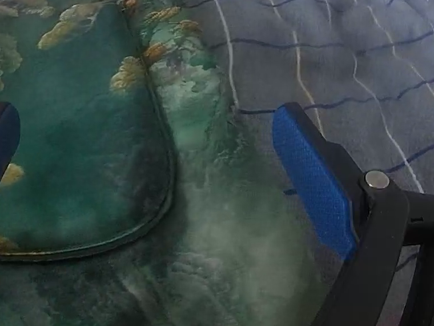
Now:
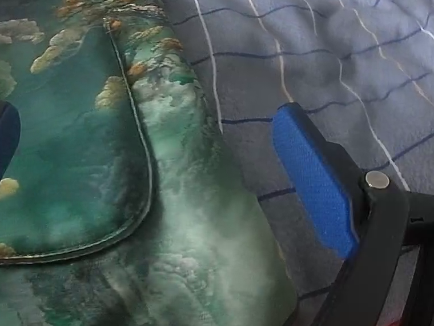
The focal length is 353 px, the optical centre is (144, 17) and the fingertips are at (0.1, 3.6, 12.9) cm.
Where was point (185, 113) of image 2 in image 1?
[209, 100]
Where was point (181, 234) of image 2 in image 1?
[204, 231]
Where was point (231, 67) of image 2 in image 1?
[248, 55]
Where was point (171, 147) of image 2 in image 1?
[194, 136]
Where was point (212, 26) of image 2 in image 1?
[228, 11]
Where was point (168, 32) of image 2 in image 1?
[186, 14]
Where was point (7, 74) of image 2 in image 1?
[12, 49]
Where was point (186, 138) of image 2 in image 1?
[210, 126]
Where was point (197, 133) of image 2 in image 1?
[222, 122]
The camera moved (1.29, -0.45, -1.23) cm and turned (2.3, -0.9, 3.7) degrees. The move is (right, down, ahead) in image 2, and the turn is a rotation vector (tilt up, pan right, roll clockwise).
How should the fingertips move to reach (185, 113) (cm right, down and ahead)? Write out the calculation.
Same point in image 1: (209, 100)
Lens distortion: small
With the camera's turn undone = (209, 100) rotated by (-2.3, 0.9, -3.7) degrees = (221, 111)
Parallax in x = 221 - 185 = 36 px
Pixels from centre = 221 - 144 = 77 px
Depth = (focal length * move right - pixels from centre * move ahead) / parallax = (353 * 1.29 - 77 * (-1.23)) / 36 = (455.37 - (-94.71)) / 36 = 550.08 / 36 = 15.3 cm
Right of the camera = (x - centre x) * depth / focal length = (185 - 144) * 15.3 / 353 = 1.8 cm
Down from the camera = (y - centre y) * depth / focal length = (113 - 17) * 15.3 / 353 = 4.2 cm
Offset = (right, down, depth) - fingertips = (1.8, 4.2, 15.3) - (0.1, 3.6, 12.9) = (1.7, 0.6, 2.4) cm
Between the fingers? no
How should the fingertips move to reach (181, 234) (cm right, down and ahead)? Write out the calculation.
Same point in image 1: (204, 231)
Lens distortion: too large to triangulate
Depth by eye ≈ 10.8 cm
Right of the camera ≈ 1.3 cm
Down from the camera ≈ 7.7 cm
Offset = (right, down, depth) - fingertips = (1.3, 7.7, 10.8) - (0.1, 3.6, 12.9) = (1.2, 4.1, -2.1) cm
Between the fingers? no
